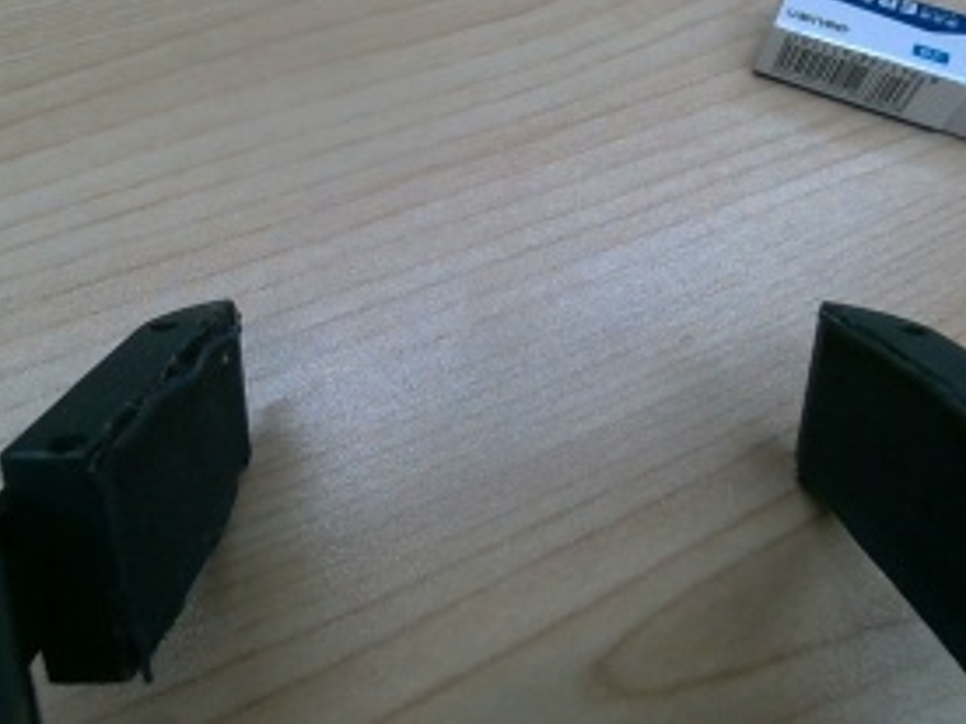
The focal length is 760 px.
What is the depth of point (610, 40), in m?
0.142
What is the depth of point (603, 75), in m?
0.138
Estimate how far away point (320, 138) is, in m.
0.131
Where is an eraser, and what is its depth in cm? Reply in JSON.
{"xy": [904, 54], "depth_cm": 12.5}
